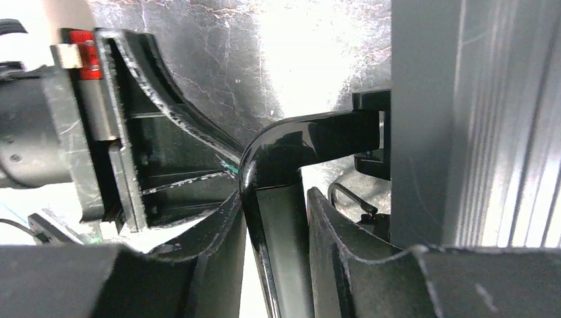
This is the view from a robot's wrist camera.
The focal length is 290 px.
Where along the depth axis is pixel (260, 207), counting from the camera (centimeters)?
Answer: About 12.0 cm.
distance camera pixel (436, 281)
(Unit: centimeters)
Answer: 3.1 cm, roughly.
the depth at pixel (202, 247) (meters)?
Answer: The camera is 0.073 m from pixel (202, 247).
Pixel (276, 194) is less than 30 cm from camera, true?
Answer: yes
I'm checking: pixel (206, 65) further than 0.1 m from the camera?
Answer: yes
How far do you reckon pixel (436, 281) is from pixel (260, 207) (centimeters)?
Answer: Best guess: 9.3 cm.
